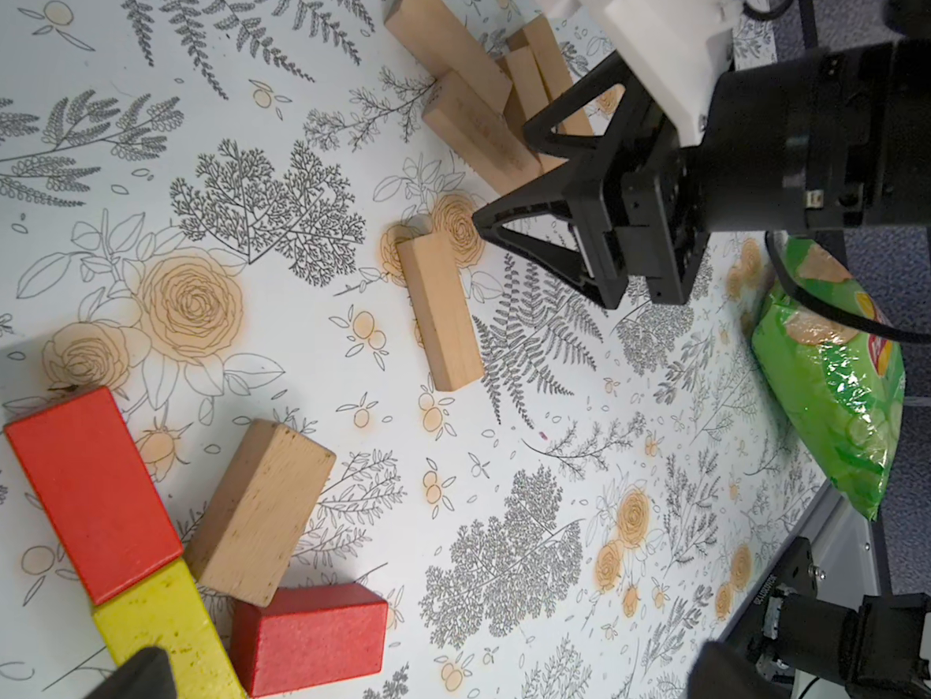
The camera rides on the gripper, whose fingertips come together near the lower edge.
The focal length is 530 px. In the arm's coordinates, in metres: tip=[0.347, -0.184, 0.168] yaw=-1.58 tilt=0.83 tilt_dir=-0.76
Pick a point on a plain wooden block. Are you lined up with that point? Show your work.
Plain wooden block: at (266, 498)
Spot straight below the gripper: (224, 547)
Error right in the picture ≈ 0.014 m
Error up in the picture ≈ 0.015 m
Picture right, in the arm's axes = (cos(yaw), sin(yaw)) = (cos(-1.58), sin(-1.58)) = (-0.009, -1.000)
Picture up, in the arm's axes = (-sin(yaw), cos(yaw)) = (1.000, -0.009)
Move = error right × picture right + error up × picture up = 0.014 × (-0.009, -1.000) + 0.015 × (1.000, -0.009) = (0.015, -0.014) m
Target = tip + move = (0.347, -0.184) + (0.015, -0.014) = (0.362, -0.198) m
Length of the move = √(0.015² + (-0.014)²) = 0.021 m
Lined up (within 0.02 m)? 0.021 ≥ 0.02, so no
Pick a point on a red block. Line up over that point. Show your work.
Red block: at (76, 452)
Spot straight below the gripper: (224, 547)
Error right in the picture ≈ -0.046 m
Error up in the picture ≈ 0.034 m
Picture right, in the arm's axes = (cos(yaw), sin(yaw)) = (cos(-1.58), sin(-1.58)) = (-0.009, -1.000)
Picture up, in the arm's axes = (-sin(yaw), cos(yaw)) = (1.000, -0.009)
Move = error right × picture right + error up × picture up = -0.046 × (-0.009, -1.000) + 0.034 × (1.000, -0.009) = (0.034, 0.046) m
Target = tip + move = (0.347, -0.184) + (0.034, 0.046) = (0.381, -0.138) m
Length of the move = √(0.034² + 0.046²) = 0.057 m
Lined up before the move (within 0.02 m)? 0.057 ≥ 0.02, so no
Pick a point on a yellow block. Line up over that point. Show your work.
Yellow block: at (155, 613)
Spot straight below the gripper: (224, 547)
Error right in the picture ≈ -0.022 m
Error up in the picture ≈ -0.017 m
Picture right, in the arm's axes = (cos(yaw), sin(yaw)) = (cos(-1.58), sin(-1.58)) = (-0.009, -1.000)
Picture up, in the arm's axes = (-sin(yaw), cos(yaw)) = (1.000, -0.009)
Move = error right × picture right + error up × picture up = -0.022 × (-0.009, -1.000) + (-0.017) × (1.000, -0.009) = (-0.017, 0.022) m
Target = tip + move = (0.347, -0.184) + (-0.017, 0.022) = (0.330, -0.162) m
Length of the move = √((-0.017)² + 0.022²) = 0.028 m
Lined up before the move (within 0.02 m)? 0.028 ≥ 0.02, so no
